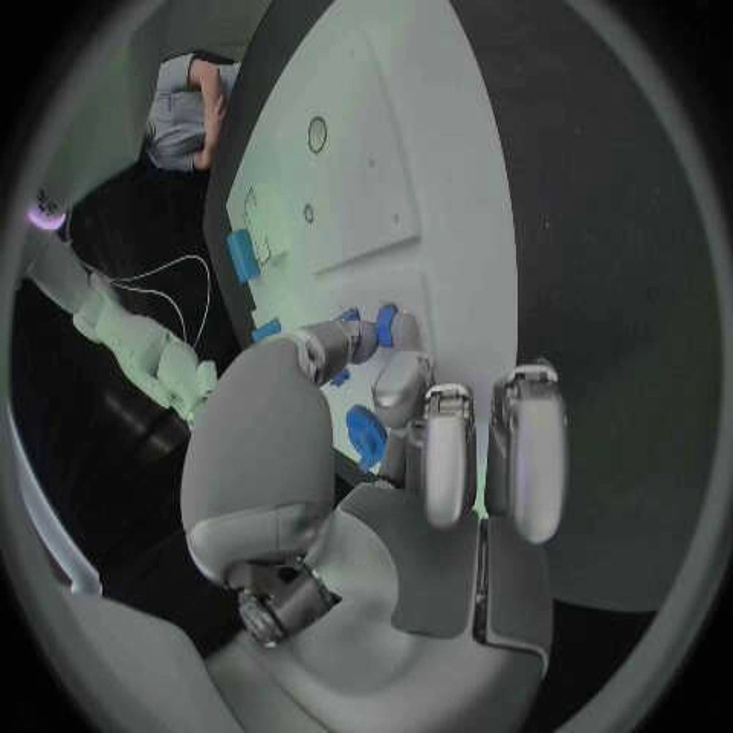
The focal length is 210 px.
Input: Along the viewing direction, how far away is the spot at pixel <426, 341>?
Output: About 0.131 meters
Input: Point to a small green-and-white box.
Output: Small green-and-white box not visible
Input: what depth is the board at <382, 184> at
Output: About 0.102 meters
